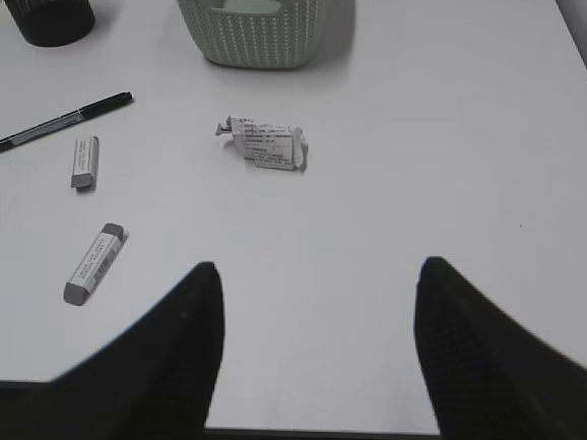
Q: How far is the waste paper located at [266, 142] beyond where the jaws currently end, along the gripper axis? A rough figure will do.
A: Something like 31cm.
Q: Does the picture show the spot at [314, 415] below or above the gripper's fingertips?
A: In the picture, the spot at [314, 415] is below the gripper's fingertips.
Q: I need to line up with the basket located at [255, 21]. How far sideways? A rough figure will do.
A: That's 6cm to the left.
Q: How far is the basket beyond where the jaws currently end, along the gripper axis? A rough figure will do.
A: Still 39cm.
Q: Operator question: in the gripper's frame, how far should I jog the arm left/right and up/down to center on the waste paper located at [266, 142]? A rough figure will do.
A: Move the gripper 4cm to the left and 6cm down.
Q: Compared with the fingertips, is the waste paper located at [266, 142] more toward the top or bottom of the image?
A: The waste paper located at [266, 142] is nearer the top of the image than the fingertips.
